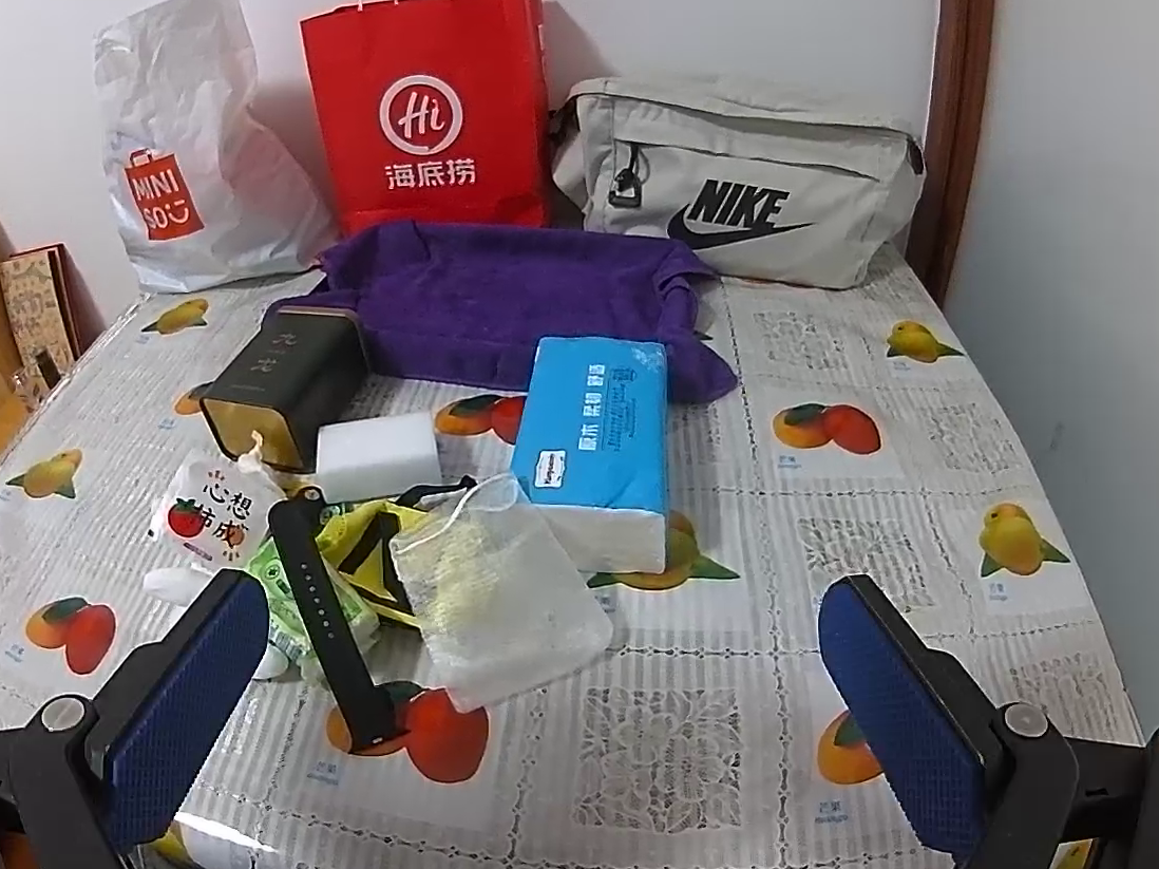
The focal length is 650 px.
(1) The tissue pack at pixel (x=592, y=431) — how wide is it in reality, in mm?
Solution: 84
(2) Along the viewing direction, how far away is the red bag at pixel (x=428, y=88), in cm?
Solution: 58.3
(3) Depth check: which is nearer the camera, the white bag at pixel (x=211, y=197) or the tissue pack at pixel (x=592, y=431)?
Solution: tissue pack
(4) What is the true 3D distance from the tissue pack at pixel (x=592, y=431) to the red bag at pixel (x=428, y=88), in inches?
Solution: 16.1
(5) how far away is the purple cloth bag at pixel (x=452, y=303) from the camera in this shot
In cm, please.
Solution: 60.0
